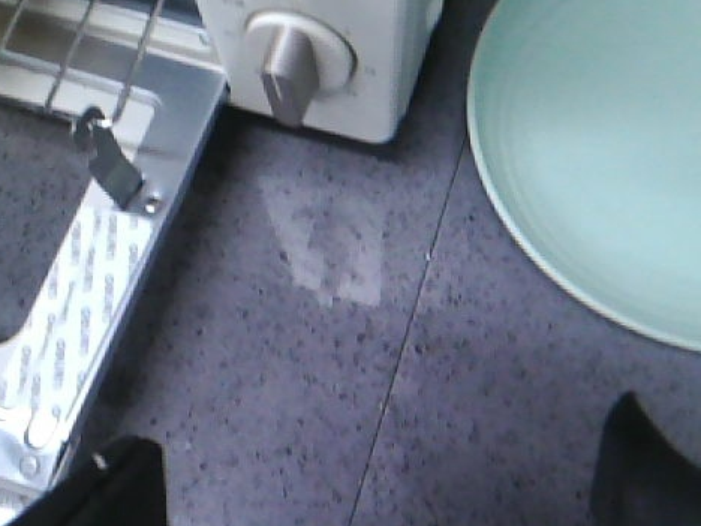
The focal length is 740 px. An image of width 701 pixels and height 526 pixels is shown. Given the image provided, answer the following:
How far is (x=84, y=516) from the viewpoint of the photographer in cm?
8.8

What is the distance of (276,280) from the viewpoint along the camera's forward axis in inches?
11.55

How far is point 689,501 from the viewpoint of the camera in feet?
0.283

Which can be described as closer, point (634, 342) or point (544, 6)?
point (634, 342)

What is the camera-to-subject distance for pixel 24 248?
0.297m

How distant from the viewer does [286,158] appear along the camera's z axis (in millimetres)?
311

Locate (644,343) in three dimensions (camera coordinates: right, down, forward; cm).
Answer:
(11.4, 3.1, 28.4)

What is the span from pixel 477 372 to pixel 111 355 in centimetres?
13.3

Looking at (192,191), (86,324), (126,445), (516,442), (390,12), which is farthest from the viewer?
(192,191)

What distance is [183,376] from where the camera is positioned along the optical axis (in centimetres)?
28.1

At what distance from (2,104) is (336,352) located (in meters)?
0.178

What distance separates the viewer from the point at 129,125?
0.274 meters

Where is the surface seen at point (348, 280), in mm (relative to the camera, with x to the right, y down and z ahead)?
(-1, 7, 293)

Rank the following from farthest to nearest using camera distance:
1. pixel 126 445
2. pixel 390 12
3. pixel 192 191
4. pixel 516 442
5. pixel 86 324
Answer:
pixel 192 191 > pixel 516 442 > pixel 86 324 > pixel 390 12 > pixel 126 445

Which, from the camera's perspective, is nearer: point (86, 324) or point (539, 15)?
point (86, 324)

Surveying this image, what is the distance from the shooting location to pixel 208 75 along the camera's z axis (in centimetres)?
27.6

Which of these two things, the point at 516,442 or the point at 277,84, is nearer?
the point at 277,84

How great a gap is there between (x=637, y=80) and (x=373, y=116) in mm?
130

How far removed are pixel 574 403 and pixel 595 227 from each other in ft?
0.234

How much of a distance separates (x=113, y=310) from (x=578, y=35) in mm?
223

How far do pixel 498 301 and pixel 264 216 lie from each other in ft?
0.329

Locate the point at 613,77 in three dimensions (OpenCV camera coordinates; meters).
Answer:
(0.113, -0.079, 0.318)

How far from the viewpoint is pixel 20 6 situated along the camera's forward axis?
0.924ft
